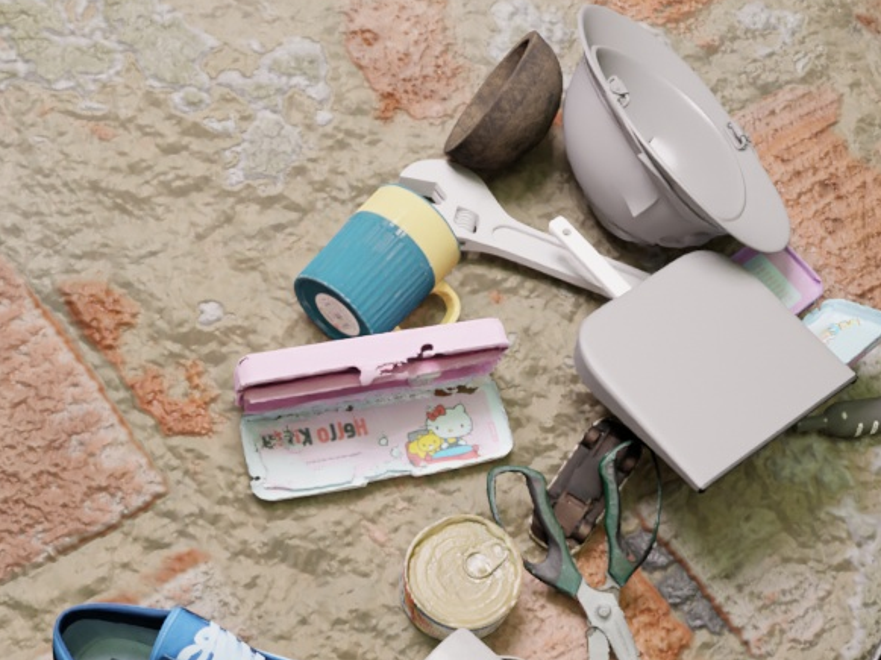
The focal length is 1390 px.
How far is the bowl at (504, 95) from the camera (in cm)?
113.0
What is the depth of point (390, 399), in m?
0.977
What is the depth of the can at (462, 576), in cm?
100.4
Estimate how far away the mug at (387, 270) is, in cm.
106.5
